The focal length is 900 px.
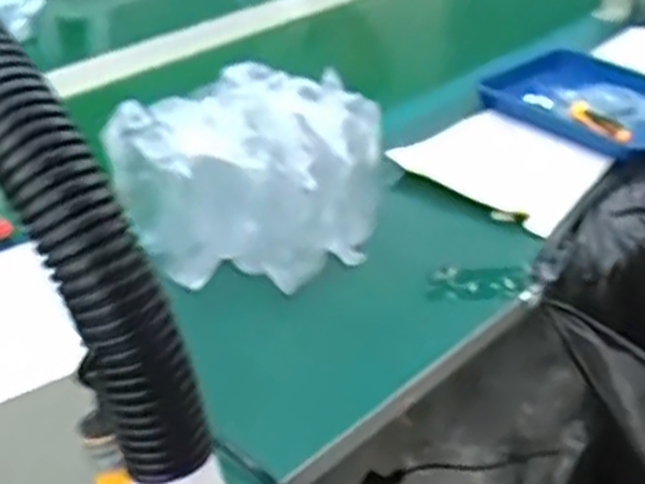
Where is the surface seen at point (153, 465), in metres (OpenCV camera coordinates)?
(-0.051, 0.068, 0.274)

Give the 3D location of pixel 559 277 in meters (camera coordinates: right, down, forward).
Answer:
(0.181, 0.027, 0.683)

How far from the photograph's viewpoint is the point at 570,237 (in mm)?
715

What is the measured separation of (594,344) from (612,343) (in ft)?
0.047

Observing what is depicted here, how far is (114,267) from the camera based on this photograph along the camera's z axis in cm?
25.7

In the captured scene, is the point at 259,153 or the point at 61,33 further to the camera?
the point at 61,33

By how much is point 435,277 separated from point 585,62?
1.463ft

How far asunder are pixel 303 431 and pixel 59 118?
52.2 cm

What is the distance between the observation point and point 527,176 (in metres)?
0.926

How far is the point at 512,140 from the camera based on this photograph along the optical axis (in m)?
0.918

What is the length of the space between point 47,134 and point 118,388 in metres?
0.076

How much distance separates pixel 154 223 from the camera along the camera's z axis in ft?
2.277

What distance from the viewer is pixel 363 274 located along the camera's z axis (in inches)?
28.04

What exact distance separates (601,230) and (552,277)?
80 millimetres

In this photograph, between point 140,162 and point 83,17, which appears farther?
point 83,17

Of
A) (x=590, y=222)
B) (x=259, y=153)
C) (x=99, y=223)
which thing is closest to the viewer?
(x=99, y=223)

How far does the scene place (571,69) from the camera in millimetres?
1004

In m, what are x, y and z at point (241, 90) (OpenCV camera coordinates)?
(-0.068, -0.127, 0.753)

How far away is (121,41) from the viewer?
162.2 centimetres

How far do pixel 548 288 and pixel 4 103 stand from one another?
1.640 ft

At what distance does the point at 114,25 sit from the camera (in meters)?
1.591

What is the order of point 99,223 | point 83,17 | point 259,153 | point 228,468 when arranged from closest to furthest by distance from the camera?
point 99,223 < point 228,468 < point 259,153 < point 83,17

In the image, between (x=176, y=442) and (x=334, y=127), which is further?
(x=334, y=127)
